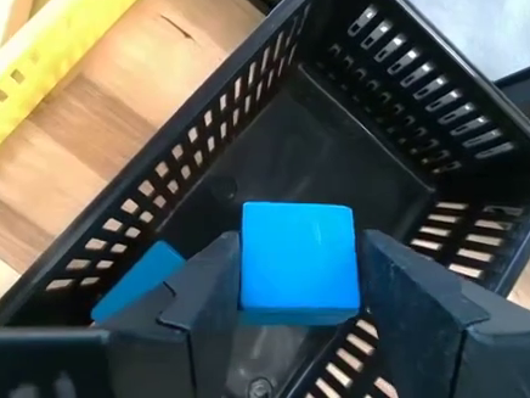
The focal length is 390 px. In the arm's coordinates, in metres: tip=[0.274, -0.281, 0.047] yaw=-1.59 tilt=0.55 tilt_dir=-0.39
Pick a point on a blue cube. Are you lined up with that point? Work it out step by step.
Blue cube: at (298, 259)
Going straight down, the gripper lands at: (303, 247)
Error right in the image ~ -0.005 m
Error up in the image ~ -0.003 m
Image right, in the arm's axes = (cos(yaw), sin(yaw)) = (cos(-1.59), sin(-1.59)) = (-0.019, -1.000)
Image up, in the arm's axes = (-sin(yaw), cos(yaw)) = (1.000, -0.019)
Move = error right * image right + error up * image up = -0.005 * (-0.019, -1.000) + (-0.003) * (1.000, -0.019) = (-0.003, 0.005) m
Goal = tip + move = (0.274, -0.281) + (-0.003, 0.005) = (0.271, -0.276) m
Distance to move = sqrt((-0.003)**2 + 0.005**2) = 0.006 m
Lined up (within 0.02 m)? 0.006 < 0.02, so yes
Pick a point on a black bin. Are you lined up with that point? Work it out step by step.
Black bin: at (443, 143)
Going straight down, the gripper lands at: (303, 247)
Error right in the image ~ 0.069 m
Error up in the image ~ 0.040 m
Image right, in the arm's axes = (cos(yaw), sin(yaw)) = (cos(-1.59), sin(-1.59)) = (-0.019, -1.000)
Image up, in the arm's axes = (-sin(yaw), cos(yaw)) = (1.000, -0.019)
Move = error right * image right + error up * image up = 0.069 * (-0.019, -1.000) + 0.040 * (1.000, -0.019) = (0.039, -0.070) m
Goal = tip + move = (0.274, -0.281) + (0.039, -0.070) = (0.313, -0.351) m
Distance to move = sqrt(0.039**2 + (-0.070)**2) = 0.080 m
Lined up (within 0.02 m)? 0.080 >= 0.02, so no
